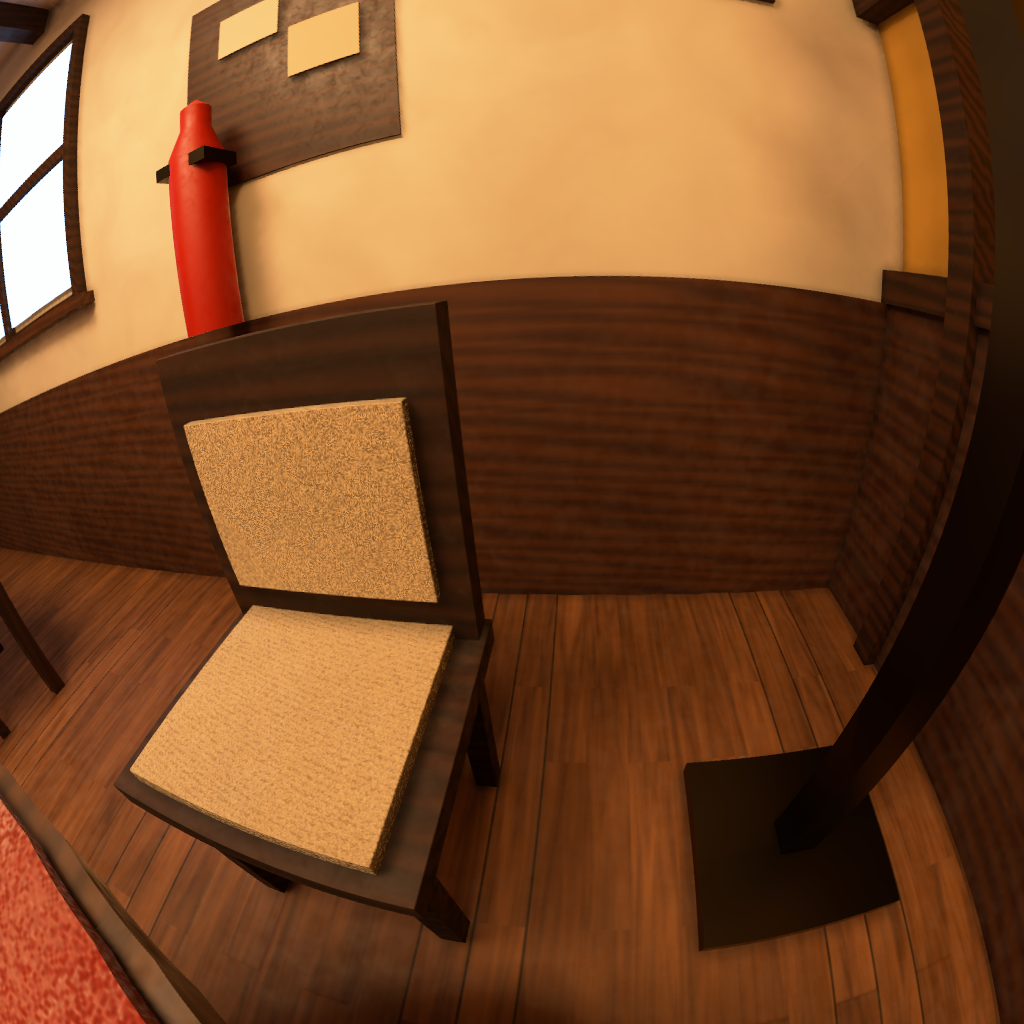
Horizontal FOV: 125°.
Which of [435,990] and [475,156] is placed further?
[475,156]

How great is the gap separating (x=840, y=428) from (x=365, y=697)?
4.636 ft

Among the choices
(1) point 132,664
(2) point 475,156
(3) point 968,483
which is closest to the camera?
(3) point 968,483

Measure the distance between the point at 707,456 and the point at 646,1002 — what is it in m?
1.34

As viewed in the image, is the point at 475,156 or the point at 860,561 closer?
the point at 475,156

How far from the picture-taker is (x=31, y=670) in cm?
114.9

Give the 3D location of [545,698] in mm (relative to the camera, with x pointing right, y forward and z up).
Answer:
(89, 1173, -495)

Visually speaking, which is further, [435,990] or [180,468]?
[180,468]

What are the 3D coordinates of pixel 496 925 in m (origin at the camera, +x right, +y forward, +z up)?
(-0.030, 0.647, -0.789)

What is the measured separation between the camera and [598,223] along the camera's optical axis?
3.312ft

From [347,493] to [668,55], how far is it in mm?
1309

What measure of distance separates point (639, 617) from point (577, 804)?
672mm

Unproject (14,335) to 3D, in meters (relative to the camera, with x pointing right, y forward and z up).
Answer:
(-2.462, 1.237, 0.874)

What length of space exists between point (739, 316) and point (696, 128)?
20.64 inches

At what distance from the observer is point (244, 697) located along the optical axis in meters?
0.58

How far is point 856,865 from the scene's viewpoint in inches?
22.61

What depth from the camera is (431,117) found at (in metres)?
0.90

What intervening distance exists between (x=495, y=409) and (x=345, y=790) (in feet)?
3.39

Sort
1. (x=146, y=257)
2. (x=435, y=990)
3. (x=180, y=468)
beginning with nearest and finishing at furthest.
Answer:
(x=435, y=990)
(x=146, y=257)
(x=180, y=468)

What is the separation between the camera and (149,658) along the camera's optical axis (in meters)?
1.30

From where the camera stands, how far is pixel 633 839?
793 mm

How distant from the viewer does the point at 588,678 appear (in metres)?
1.22

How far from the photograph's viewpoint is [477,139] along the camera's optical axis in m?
0.93
